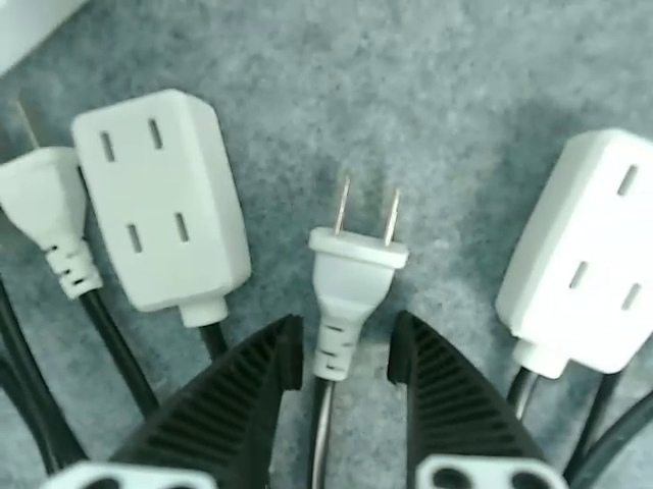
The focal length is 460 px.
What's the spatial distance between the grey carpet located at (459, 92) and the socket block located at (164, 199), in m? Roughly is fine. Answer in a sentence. The estimated distance from the socket block located at (164, 199) to the grey carpet located at (459, 92) is 0.07 m.
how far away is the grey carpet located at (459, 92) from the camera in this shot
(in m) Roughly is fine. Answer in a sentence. The grey carpet located at (459, 92) is at a depth of 0.11 m.
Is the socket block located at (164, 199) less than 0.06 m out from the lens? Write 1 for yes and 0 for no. 0
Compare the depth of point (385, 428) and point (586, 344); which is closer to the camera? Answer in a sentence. In the depth comparison of point (385, 428) and point (586, 344), the closer one is point (586, 344).
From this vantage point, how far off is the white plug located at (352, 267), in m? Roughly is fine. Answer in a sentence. From the lens, the white plug located at (352, 267) is about 0.11 m away.
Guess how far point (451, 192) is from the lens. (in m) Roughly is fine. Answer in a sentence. Seen from the camera, point (451, 192) lies at a depth of 0.12 m.
